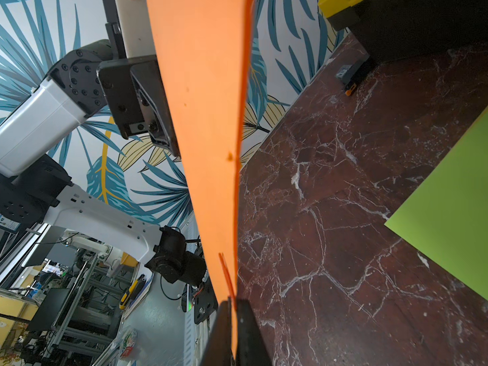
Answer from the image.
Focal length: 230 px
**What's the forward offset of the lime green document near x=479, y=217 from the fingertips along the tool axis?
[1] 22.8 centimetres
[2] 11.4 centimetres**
2

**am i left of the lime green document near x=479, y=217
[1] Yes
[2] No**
1

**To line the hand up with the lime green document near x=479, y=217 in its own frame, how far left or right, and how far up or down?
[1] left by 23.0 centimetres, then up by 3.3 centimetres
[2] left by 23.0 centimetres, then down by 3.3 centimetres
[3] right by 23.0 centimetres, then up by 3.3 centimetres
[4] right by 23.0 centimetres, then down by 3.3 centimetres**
4

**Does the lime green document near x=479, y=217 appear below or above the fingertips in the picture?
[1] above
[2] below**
1

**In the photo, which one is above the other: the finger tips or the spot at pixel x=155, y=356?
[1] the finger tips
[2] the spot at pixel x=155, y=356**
1

